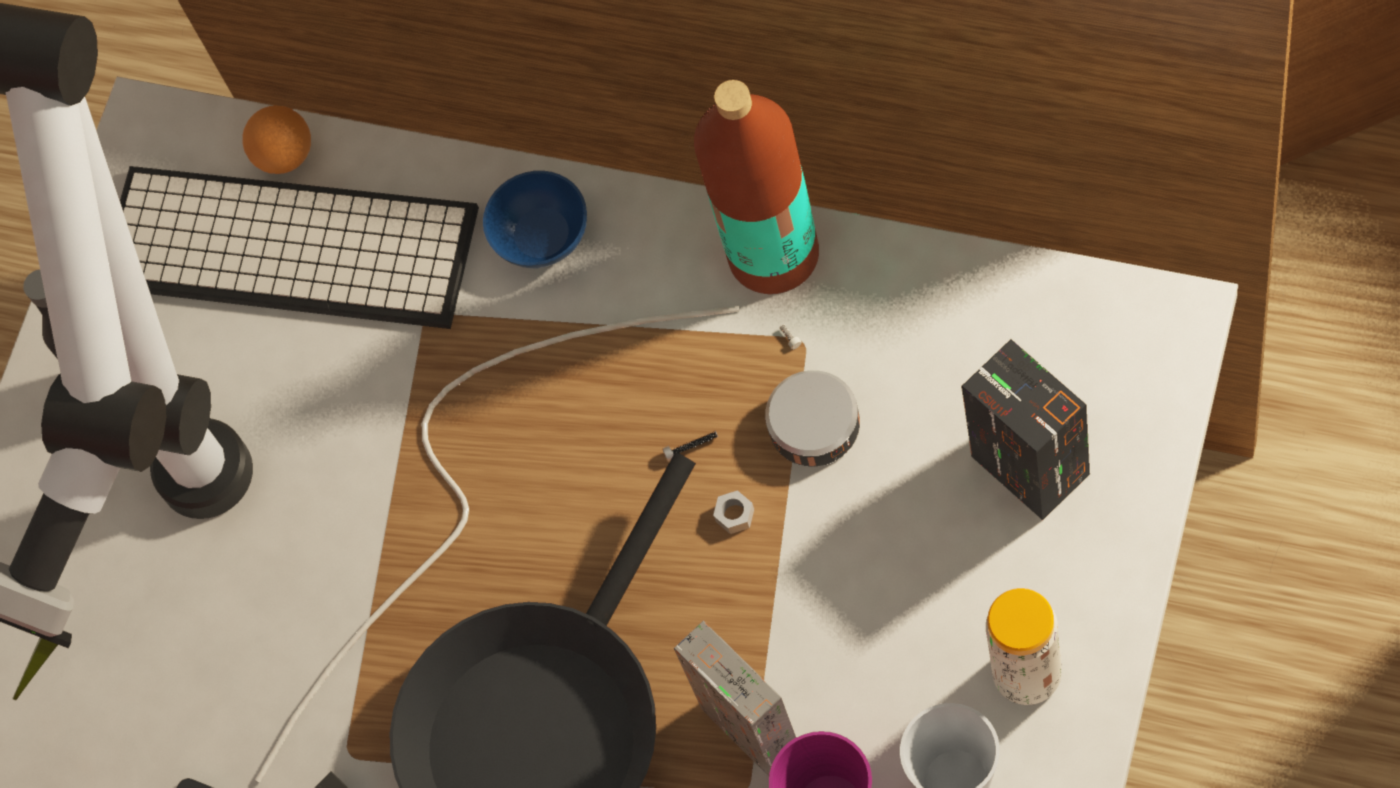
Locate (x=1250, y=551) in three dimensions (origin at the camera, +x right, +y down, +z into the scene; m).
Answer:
(0.637, 0.182, 3.515)

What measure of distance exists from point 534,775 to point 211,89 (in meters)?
1.523

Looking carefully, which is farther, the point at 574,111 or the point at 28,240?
the point at 28,240

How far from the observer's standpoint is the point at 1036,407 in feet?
8.556

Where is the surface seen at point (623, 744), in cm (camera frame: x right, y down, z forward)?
(-6.8, 31.3, 271.0)

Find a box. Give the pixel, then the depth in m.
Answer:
(1027, 429), 2.601 m

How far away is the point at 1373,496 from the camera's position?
138.61 inches

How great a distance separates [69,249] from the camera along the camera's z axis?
7.799 ft

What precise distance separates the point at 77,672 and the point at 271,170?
0.522 meters

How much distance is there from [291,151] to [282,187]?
0.043 m

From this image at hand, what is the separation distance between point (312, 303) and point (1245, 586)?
1.198 m

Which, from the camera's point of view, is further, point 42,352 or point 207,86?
point 207,86

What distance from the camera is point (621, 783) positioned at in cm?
269.7

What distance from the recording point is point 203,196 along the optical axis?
2.978m

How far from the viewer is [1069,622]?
2.703 meters

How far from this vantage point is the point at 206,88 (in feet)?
12.969

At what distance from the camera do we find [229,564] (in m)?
2.836

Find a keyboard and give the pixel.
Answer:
[299,246]

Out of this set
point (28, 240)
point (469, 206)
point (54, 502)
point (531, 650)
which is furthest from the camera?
point (28, 240)
